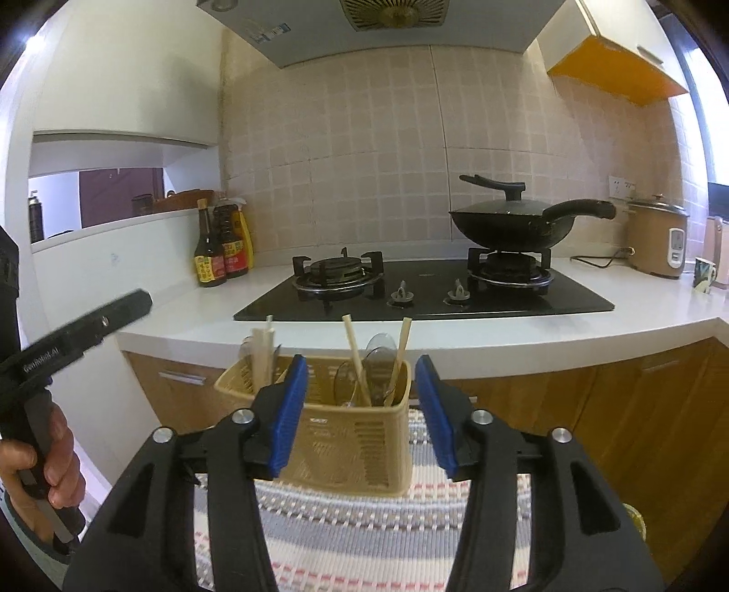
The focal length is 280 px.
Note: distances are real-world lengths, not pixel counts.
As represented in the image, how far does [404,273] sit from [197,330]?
0.490 m

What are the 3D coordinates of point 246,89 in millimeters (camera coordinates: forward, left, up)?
(783, 448, 791)

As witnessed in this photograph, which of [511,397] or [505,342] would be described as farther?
[511,397]

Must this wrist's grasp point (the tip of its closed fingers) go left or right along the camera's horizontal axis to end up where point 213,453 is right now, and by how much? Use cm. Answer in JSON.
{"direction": "left", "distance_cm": 4.2}

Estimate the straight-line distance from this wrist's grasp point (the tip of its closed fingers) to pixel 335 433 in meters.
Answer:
0.123

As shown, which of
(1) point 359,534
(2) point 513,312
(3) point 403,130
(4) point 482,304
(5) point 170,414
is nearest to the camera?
(1) point 359,534

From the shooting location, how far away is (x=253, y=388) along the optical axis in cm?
29.1

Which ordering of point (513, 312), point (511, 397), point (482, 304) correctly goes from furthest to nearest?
point (482, 304) → point (513, 312) → point (511, 397)

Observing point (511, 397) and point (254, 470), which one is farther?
point (511, 397)

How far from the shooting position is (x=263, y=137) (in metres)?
0.847

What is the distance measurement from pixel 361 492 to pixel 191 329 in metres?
0.417

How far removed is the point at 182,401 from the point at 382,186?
832mm

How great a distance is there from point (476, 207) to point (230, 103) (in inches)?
38.51

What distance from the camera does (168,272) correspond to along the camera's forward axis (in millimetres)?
672

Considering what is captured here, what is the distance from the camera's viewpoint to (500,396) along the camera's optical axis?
37.4 cm

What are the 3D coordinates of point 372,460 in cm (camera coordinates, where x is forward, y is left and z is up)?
(22.9, -0.8, -15.3)

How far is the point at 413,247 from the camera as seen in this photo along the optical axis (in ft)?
2.957

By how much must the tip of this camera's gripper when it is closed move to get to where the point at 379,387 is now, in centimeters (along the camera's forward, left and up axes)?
(13.2, -1.4, -5.2)

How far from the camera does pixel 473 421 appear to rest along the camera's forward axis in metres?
0.074

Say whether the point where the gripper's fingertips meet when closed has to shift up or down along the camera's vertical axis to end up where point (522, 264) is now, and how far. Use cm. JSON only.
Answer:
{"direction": "up", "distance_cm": 10.8}

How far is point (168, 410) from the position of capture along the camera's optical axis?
21.21 inches

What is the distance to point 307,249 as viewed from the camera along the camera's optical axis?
3.156 feet

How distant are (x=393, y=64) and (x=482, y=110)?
1.098 ft

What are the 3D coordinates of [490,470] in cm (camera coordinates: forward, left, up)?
(5.6, -3.2, -4.4)

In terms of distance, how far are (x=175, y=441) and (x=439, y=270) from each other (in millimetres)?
677

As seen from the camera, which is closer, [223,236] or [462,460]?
[462,460]

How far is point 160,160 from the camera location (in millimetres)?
799
